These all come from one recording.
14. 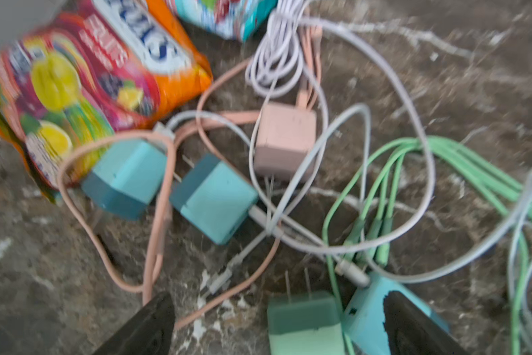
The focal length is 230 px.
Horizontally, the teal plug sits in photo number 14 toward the left.
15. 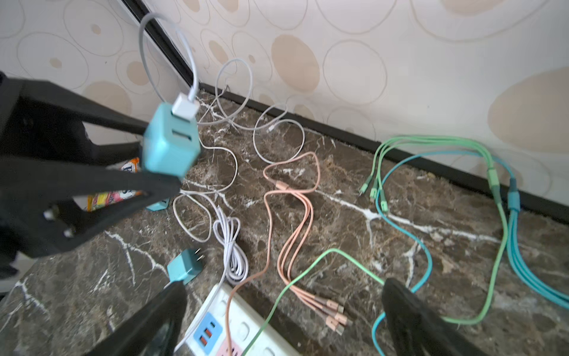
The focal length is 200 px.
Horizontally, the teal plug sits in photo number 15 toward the left.
